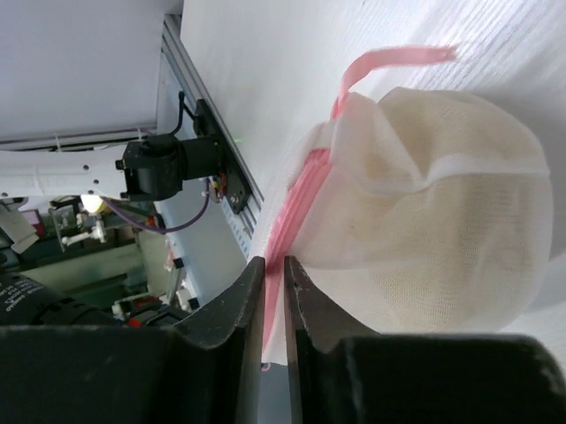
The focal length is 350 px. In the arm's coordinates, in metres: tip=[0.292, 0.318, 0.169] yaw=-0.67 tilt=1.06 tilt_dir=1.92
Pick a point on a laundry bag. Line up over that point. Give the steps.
Laundry bag: at (409, 203)
Going straight down, the gripper lands at: (333, 242)
Error right in the image ≈ 0.004 m
Error up in the image ≈ 0.011 m
Image right, in the arm's axes = (cos(yaw), sin(yaw)) = (cos(-0.67), sin(-0.67)) = (0.784, -0.621)
Image up, in the arm's axes = (-sin(yaw), cos(yaw)) = (0.621, 0.784)
Move = error right × image right + error up × image up = 0.004 × (0.784, -0.621) + 0.011 × (0.621, 0.784) = (0.010, 0.006) m
Goal = tip + move = (0.292, 0.318) + (0.010, 0.006) = (0.302, 0.324) m
Length of the move = √(0.010² + 0.006²) = 0.012 m
Lined up to begin with (within 0.02 m)? 0.012 < 0.02, so yes
